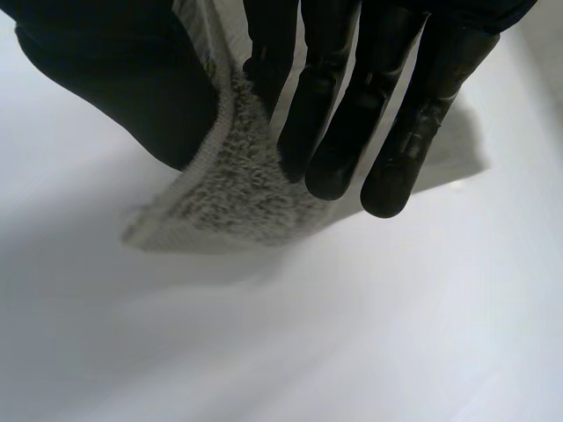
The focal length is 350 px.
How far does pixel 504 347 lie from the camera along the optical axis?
0.339 m

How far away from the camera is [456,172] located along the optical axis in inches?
14.74

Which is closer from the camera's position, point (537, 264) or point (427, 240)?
point (427, 240)

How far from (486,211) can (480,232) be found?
36 mm

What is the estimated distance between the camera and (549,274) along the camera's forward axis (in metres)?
0.447

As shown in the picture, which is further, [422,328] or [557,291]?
[557,291]

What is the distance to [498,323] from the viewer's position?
0.343 meters

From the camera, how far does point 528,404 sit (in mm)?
338

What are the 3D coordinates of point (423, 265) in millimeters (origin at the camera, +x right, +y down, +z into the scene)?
(126, 50, 299)

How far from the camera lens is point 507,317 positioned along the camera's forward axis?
356 mm

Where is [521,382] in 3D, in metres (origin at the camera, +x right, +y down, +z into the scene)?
(0.241, 0.174, 0.341)

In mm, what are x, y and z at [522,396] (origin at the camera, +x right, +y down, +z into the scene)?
(239, 185, 336)

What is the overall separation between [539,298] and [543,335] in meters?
0.043

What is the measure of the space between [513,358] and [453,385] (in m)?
0.107

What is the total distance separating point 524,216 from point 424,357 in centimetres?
29.1

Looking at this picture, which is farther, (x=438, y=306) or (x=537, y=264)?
(x=537, y=264)

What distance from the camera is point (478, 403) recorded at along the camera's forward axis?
296 mm

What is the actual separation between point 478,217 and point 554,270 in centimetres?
18.8

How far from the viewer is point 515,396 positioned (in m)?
0.330

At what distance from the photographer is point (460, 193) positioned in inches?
14.46

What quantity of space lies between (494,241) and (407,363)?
204 mm
